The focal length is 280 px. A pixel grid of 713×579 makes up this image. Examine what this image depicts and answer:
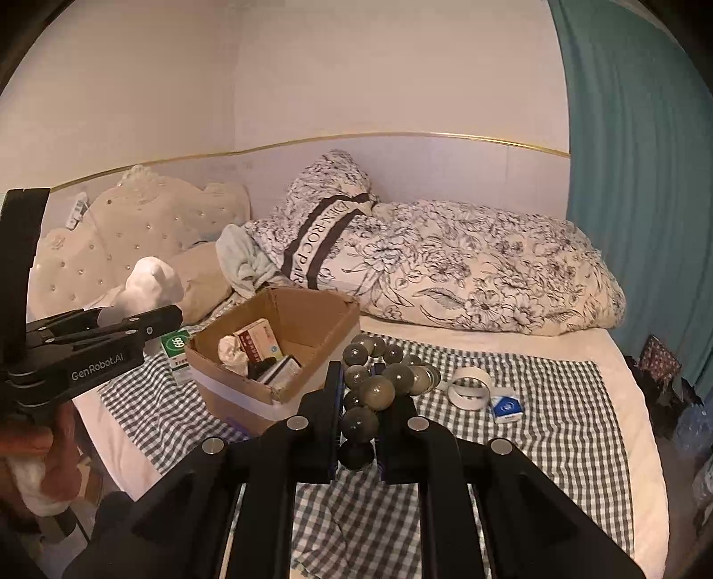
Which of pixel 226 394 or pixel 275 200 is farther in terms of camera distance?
pixel 275 200

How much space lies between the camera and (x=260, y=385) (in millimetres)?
315

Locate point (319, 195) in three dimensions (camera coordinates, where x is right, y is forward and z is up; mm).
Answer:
(-125, 892, 357)

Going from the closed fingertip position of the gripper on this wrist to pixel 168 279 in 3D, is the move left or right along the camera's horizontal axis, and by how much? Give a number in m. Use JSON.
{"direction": "left", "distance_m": 0.138}

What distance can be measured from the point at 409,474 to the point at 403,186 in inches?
56.28

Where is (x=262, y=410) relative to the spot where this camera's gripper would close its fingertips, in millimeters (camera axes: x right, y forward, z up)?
(-125, 199, -110)

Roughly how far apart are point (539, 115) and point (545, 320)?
103.4 cm

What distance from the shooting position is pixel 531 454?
1.085 ft

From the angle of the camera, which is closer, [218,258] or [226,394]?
[226,394]

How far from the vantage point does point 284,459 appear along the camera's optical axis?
57 mm

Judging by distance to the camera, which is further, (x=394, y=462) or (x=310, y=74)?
(x=310, y=74)

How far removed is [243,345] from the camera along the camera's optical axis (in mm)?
504

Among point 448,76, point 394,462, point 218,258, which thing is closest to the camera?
point 394,462

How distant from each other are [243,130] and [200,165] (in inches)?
16.61

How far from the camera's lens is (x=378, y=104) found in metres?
1.191

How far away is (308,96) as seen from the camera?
4.300 ft

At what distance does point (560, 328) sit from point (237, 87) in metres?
2.343

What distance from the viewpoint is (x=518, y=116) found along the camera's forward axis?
92.1 centimetres

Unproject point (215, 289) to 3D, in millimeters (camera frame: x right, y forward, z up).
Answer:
(-460, 818, 32)

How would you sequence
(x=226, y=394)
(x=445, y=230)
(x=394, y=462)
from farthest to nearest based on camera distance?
1. (x=445, y=230)
2. (x=226, y=394)
3. (x=394, y=462)

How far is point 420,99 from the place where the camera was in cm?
109.3

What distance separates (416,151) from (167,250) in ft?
4.668

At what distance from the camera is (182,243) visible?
1.327 metres

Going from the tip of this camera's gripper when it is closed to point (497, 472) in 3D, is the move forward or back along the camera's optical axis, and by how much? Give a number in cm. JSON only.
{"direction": "back", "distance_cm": 7.8}

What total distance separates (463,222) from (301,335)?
0.625 metres

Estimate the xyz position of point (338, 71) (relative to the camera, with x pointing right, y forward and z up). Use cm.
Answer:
(-10.0, 117.1, 130.7)

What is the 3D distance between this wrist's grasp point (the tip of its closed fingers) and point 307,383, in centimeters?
25.3
